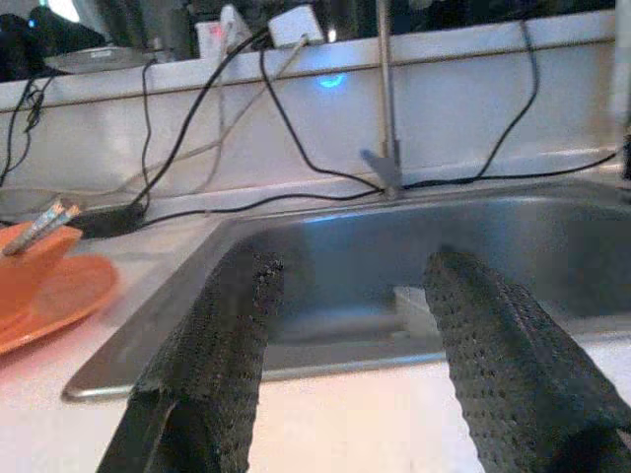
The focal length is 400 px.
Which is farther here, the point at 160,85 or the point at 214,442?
the point at 160,85

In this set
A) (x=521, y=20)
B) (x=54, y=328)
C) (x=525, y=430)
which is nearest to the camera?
(x=525, y=430)

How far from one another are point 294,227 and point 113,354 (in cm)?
34.5

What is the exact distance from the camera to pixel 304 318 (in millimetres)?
595

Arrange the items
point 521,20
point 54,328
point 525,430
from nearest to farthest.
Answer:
point 525,430 < point 54,328 < point 521,20

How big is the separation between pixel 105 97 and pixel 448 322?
2.226 feet

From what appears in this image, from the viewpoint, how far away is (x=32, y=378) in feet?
0.791

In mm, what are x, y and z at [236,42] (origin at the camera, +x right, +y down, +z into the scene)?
(-123, -295, 596)

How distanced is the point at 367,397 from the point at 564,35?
63.9 centimetres

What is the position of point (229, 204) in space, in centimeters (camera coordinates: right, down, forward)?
(-14.7, -5.5, 65.9)

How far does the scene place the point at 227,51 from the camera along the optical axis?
0.591 metres

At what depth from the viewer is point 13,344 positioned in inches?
9.73

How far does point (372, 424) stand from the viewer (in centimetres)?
17.1

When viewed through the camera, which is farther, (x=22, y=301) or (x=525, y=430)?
(x=22, y=301)

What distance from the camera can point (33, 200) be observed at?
658 millimetres

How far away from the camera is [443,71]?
0.614 m

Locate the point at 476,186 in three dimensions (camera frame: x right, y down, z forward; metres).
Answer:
(0.257, -0.083, 0.638)

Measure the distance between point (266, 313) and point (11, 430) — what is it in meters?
0.198

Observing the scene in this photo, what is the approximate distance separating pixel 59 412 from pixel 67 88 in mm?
569

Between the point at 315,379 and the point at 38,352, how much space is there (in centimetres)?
20.0

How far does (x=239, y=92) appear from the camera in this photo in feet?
2.000

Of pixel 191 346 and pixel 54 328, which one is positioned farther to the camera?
pixel 54 328

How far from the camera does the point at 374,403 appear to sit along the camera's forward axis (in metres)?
0.184
